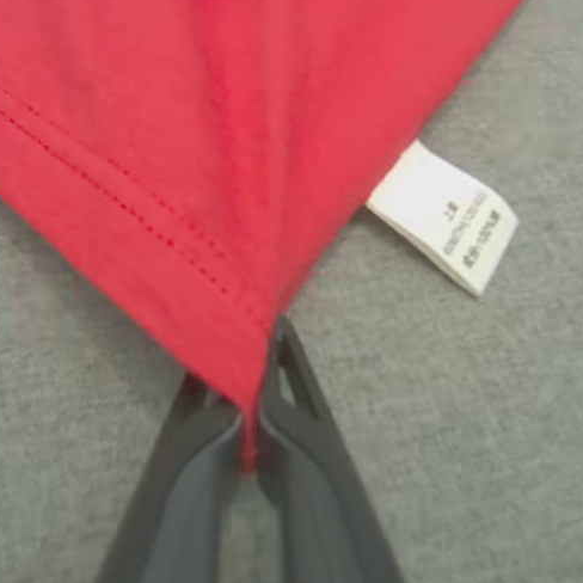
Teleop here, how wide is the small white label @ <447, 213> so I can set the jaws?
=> about 3.1 cm
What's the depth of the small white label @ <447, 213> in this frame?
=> about 12.7 cm
